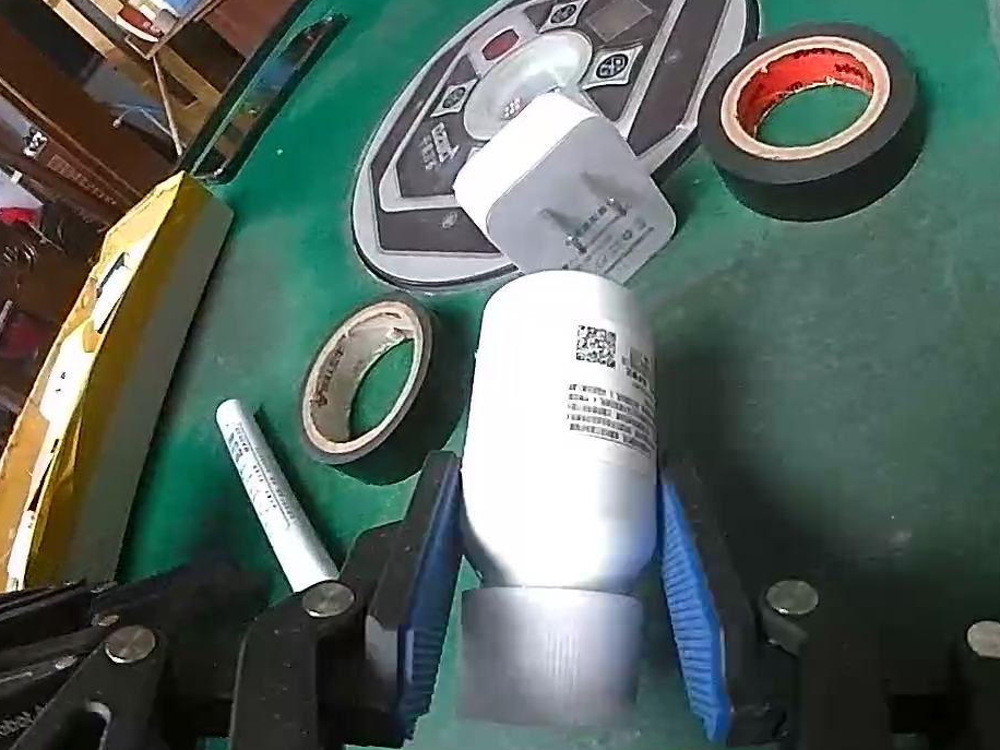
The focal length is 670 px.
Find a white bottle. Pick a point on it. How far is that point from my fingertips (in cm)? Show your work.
Where the fingertips would meet: pixel (565, 479), depth: about 12.9 cm
White bottle: pixel (559, 477), depth: about 9.8 cm
Forward = object depth - fingertip depth = 9.8 - 12.9 = -3.1 cm
Right of the fingertips: about -0.1 cm
Down from the fingertips: about -0.9 cm
Straight-line distance = sqrt(forward^2 + right^2 + down^2) = sqrt((-3.1)^2 + (-0.1)^2 + (-0.9)^2) = 3.2 cm
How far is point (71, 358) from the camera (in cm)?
34.7
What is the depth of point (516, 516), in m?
0.097
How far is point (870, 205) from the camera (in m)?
0.153
